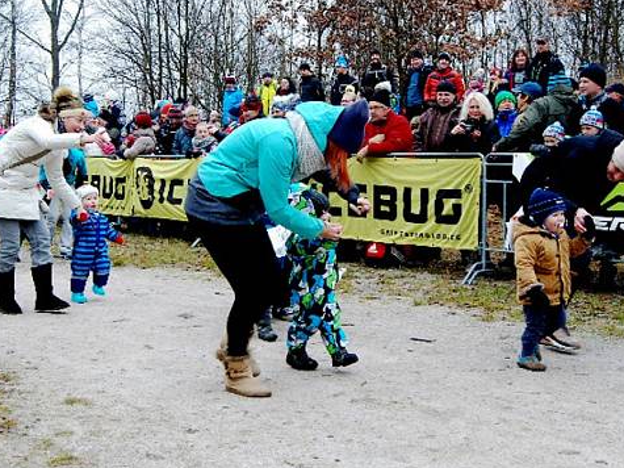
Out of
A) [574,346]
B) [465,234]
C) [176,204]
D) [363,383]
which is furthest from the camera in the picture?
[176,204]

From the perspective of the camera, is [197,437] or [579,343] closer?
[197,437]

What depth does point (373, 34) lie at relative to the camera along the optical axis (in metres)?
24.7

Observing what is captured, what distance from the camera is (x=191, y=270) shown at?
37.5 ft

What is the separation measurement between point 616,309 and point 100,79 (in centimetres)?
3130

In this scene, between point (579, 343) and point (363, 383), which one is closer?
point (363, 383)

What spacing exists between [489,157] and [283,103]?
486 centimetres

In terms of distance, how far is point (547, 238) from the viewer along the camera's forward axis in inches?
256

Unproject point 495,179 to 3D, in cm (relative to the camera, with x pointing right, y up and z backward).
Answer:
(222, 67, -1059)

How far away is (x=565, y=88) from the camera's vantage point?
11164 millimetres

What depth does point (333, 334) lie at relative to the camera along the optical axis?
602cm

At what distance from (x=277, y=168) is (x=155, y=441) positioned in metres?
1.67

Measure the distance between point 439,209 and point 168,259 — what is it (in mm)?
4086

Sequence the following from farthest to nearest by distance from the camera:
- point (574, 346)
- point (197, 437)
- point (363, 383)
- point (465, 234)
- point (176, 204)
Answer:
point (176, 204) > point (465, 234) > point (574, 346) > point (363, 383) > point (197, 437)

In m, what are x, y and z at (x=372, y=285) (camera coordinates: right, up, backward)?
(0.70, -0.60, -10.10)

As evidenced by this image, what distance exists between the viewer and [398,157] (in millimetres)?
11211

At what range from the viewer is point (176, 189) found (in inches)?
576

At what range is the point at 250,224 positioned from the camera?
5.27 m

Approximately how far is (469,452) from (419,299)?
4.79m

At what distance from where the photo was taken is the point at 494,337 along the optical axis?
292 inches

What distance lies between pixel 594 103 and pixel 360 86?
7019 millimetres

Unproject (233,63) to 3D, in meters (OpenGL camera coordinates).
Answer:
(-2.96, 6.39, -31.76)

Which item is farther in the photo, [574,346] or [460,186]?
[460,186]
